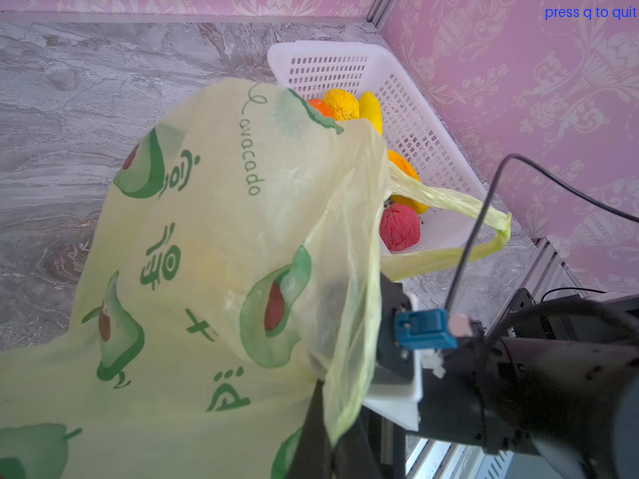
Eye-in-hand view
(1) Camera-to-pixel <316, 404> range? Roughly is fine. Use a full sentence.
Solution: Relative to the camera, pixel <316, 404> sits at a depth of 3 inches.
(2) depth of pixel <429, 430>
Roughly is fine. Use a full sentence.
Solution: Pixel <429, 430> is at a depth of 6 inches.
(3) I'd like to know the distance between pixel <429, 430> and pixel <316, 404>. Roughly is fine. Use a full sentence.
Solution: A string stretched from pixel <429, 430> to pixel <316, 404> would measure 4 inches.
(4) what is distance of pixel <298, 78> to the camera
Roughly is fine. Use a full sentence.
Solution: Seen from the camera, pixel <298, 78> lies at a depth of 17 inches.
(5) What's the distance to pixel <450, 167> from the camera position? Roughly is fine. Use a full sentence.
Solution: Relative to the camera, pixel <450, 167> sits at a depth of 18 inches.
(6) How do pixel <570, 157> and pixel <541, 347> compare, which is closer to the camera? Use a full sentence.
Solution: For pixel <570, 157> versus pixel <541, 347>, closer to the camera is pixel <541, 347>.
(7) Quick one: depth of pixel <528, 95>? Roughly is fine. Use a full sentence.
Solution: Pixel <528, 95> sits 23 inches from the camera.
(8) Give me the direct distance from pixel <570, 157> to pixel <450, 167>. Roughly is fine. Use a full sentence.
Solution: The distance of pixel <570, 157> from pixel <450, 167> is about 14 inches.
